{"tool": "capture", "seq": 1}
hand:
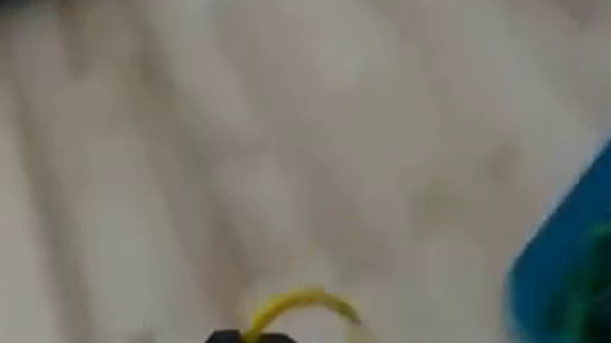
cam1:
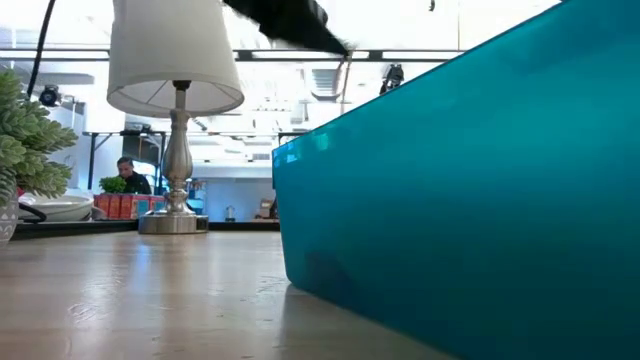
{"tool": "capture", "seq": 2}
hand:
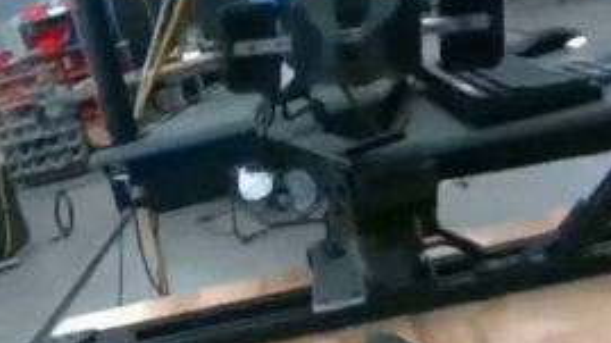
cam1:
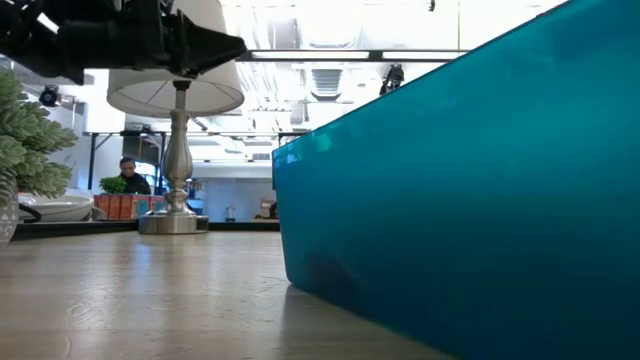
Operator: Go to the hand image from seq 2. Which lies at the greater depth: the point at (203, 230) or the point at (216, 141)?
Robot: the point at (203, 230)
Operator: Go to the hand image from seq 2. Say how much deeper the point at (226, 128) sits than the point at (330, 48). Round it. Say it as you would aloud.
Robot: sixty-five centimetres
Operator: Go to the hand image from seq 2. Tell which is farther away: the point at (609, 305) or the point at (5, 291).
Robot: the point at (5, 291)
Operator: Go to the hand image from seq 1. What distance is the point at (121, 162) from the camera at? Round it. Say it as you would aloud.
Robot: forty centimetres
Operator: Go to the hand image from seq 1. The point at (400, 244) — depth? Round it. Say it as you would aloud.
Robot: thirty-four centimetres
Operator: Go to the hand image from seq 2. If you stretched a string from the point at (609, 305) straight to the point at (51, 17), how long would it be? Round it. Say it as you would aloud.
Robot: four hundred sixty-two centimetres
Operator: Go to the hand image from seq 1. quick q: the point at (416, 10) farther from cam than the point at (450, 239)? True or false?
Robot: true
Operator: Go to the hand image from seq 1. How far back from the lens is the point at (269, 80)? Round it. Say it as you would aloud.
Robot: forty-one centimetres
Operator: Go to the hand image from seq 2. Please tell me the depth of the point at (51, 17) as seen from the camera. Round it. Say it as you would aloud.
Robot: four hundred sixty-eight centimetres
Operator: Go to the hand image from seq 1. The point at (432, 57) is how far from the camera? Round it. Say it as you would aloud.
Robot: forty centimetres
